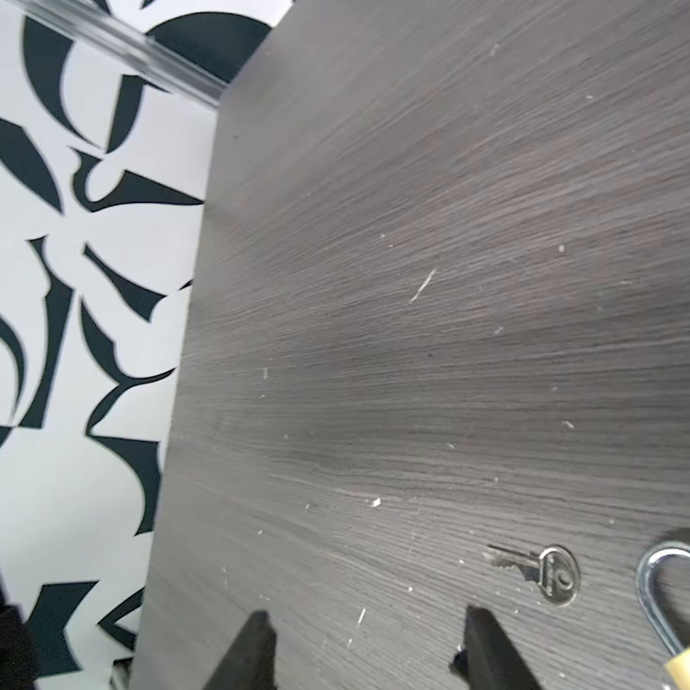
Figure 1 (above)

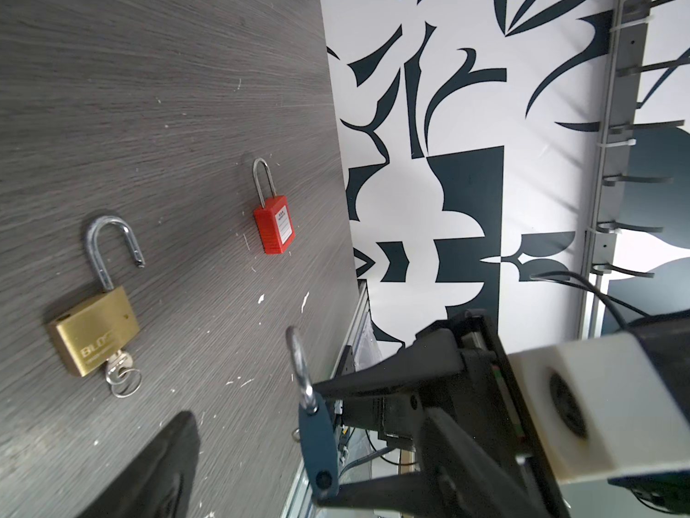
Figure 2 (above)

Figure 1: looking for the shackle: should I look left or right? right
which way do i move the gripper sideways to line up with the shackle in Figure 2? left
